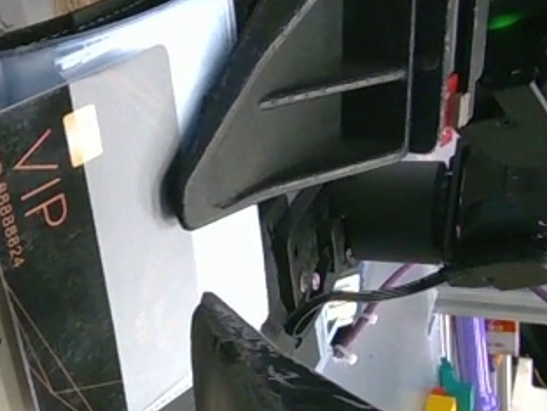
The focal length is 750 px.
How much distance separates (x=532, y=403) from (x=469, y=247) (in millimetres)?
1112

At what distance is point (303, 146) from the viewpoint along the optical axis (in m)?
0.205

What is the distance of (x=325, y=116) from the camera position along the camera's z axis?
21.0cm

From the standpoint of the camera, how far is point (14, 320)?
147 millimetres

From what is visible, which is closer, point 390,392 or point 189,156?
point 189,156

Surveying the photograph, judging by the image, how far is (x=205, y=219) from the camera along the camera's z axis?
17.8 centimetres

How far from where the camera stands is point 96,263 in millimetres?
159

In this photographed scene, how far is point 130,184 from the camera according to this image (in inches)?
6.40

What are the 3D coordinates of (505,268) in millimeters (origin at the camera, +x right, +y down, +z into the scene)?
(116, 33, 425)

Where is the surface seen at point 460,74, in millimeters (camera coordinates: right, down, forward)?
(49, -36, 222)

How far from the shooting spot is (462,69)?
0.726 feet

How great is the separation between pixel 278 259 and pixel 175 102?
246mm

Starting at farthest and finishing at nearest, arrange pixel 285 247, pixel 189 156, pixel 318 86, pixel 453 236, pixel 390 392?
pixel 390 392, pixel 453 236, pixel 285 247, pixel 318 86, pixel 189 156

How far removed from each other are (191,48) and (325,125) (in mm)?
52

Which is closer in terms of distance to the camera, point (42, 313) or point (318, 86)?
point (42, 313)

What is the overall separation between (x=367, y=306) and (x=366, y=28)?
391mm

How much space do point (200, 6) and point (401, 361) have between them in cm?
57.3

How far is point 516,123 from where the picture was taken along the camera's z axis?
1.051 ft

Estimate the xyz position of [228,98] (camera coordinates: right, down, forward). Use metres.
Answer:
(-0.011, -0.025, 0.177)

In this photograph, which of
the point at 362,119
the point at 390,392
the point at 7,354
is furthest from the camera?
the point at 390,392

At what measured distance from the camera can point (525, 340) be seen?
5.186 ft

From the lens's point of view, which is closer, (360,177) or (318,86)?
(318,86)

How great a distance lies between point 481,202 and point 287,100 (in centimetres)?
26.4
